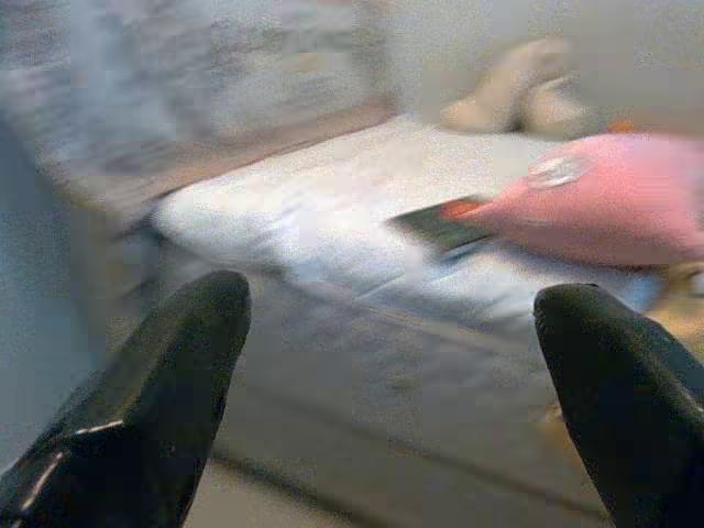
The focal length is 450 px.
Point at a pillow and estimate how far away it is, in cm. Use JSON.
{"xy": [612, 198], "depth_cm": 52.1}
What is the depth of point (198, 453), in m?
0.073
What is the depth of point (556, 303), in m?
0.094
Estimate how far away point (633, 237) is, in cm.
52.2
